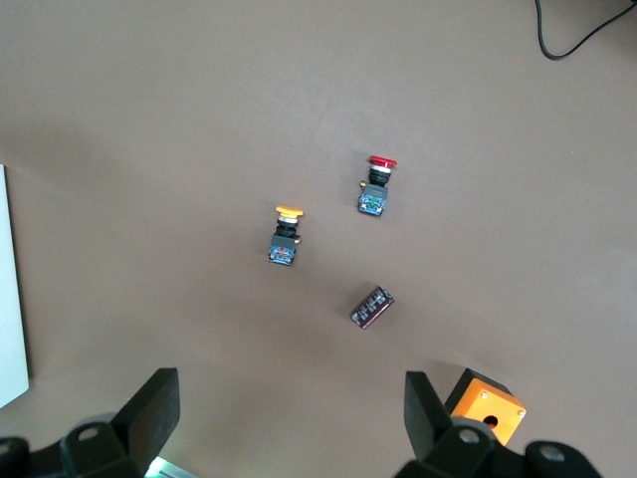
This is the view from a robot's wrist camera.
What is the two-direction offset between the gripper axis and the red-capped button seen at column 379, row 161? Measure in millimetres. 93 millimetres to the right; 123 millimetres up.
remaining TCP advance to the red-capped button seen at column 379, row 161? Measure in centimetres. 37.0 centimetres.
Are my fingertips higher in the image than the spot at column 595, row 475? Yes.
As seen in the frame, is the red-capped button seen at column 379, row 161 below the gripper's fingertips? No.
